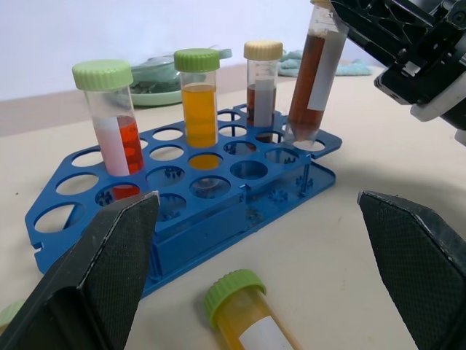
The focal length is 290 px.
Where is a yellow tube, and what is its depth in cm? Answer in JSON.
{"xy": [247, 317], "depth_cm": 13.6}
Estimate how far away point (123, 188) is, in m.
0.202
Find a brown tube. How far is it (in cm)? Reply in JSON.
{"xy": [312, 81], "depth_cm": 21.1}
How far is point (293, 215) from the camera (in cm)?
23.4
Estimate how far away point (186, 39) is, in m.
0.639
